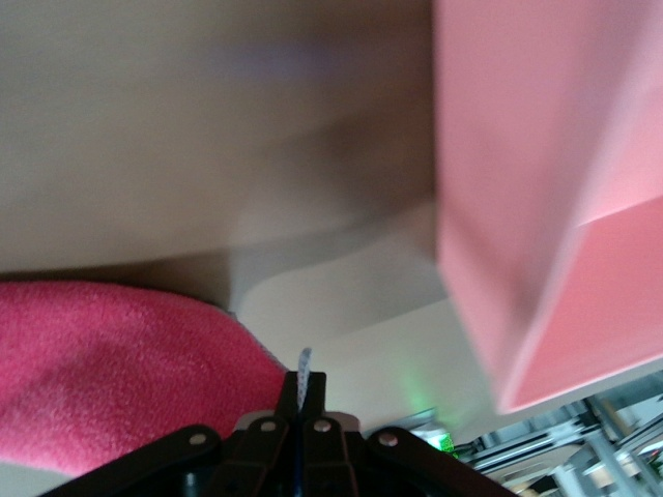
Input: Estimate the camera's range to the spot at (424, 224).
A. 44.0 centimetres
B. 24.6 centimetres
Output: B.
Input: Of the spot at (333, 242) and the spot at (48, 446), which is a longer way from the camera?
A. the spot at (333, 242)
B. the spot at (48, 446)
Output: A.
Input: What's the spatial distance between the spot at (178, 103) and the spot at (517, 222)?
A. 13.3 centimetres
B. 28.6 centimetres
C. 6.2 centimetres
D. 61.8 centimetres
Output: A.
